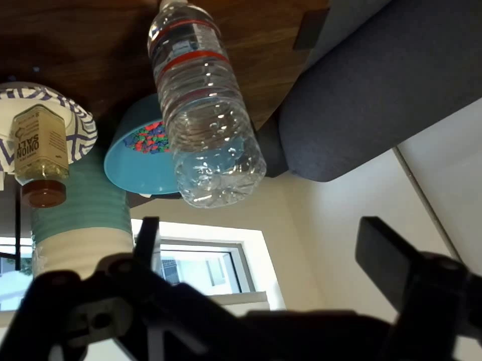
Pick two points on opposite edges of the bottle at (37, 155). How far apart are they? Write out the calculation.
True size ≈ 5.3 cm
Endpoints: (15, 157), (67, 154)
Size in the image = √((67 − 15)² + (157 − 154)²) = 52 px
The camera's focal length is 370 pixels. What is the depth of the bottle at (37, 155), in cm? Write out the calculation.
Depth = focal length × true size ÷ size in the image = 370 × 5.3 ÷ 52 = 37.7 cm
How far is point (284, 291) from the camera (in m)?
1.296
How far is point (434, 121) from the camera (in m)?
1.092
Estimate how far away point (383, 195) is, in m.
1.245
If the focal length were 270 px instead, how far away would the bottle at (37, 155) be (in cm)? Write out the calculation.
Depth = focal length × true size ÷ size in the image = 270 × 5.3 ÷ 52 = 27.5 cm
